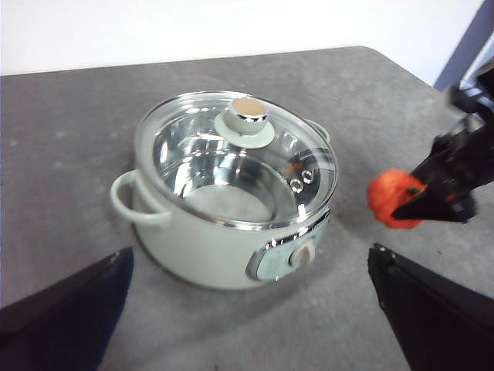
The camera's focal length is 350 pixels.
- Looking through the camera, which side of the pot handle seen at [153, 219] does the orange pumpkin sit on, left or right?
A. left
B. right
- B. right
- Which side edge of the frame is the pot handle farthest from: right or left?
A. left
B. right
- B. right
